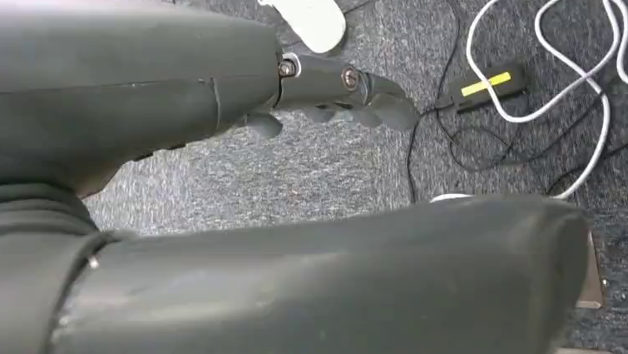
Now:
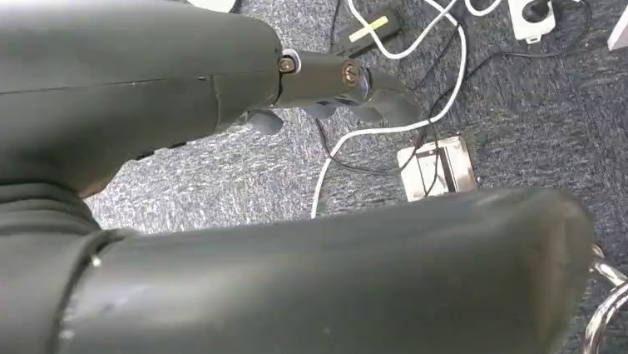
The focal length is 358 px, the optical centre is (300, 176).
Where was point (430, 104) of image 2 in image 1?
[550, 180]
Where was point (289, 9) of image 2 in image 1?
[397, 52]
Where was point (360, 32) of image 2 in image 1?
[475, 87]
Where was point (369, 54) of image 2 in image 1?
[481, 111]
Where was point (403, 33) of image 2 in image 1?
[528, 94]
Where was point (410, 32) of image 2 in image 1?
[536, 94]
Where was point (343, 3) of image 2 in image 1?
[459, 52]
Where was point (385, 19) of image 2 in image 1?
[507, 75]
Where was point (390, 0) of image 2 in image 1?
[517, 55]
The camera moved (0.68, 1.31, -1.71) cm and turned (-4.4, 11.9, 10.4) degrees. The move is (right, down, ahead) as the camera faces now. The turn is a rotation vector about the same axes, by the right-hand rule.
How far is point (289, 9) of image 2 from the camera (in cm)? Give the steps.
Match in image 1: (397, 52)
Lens distortion: small
With the camera's turn undone = (397, 52) rotated by (4.4, -11.9, -10.4) degrees = (296, 15)
Shift in x = 296 − 289 = 7 px, too small to triangulate
Depth by eye ≈ 27.1 cm
